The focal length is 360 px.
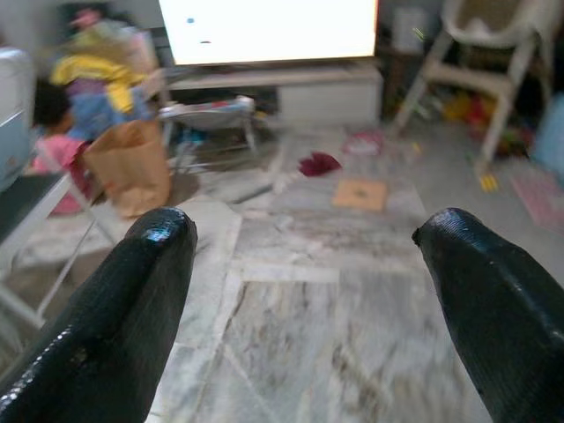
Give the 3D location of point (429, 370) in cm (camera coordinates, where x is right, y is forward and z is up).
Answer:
(36.8, 89.0, -40.7)

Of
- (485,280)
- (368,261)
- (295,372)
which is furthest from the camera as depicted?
(368,261)

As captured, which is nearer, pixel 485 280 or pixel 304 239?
pixel 485 280

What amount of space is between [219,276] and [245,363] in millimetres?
343

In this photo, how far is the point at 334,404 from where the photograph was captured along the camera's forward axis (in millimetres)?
846

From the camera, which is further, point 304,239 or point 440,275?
point 304,239

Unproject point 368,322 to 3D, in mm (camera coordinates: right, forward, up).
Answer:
(245, 1010, -326)

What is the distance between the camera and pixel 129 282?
2.49 inches

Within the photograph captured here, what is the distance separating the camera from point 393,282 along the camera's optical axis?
1.13 m

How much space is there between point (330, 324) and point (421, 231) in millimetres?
973

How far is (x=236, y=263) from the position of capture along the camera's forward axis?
4.122 ft

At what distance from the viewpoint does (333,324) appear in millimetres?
1017

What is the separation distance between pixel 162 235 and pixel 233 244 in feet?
4.18

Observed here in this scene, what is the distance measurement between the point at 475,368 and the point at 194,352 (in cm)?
101.8

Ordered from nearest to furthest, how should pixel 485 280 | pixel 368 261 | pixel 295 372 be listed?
pixel 485 280, pixel 295 372, pixel 368 261

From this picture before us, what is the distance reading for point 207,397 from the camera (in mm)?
879

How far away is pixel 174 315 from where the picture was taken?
82 millimetres

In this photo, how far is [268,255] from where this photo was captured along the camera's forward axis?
4.185 feet

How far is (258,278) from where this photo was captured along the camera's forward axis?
3.899 ft

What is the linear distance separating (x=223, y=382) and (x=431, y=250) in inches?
36.91

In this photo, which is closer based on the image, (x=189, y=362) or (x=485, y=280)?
(x=485, y=280)

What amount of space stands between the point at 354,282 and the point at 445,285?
1091 mm

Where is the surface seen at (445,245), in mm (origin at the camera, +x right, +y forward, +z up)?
(41, 90, -10)
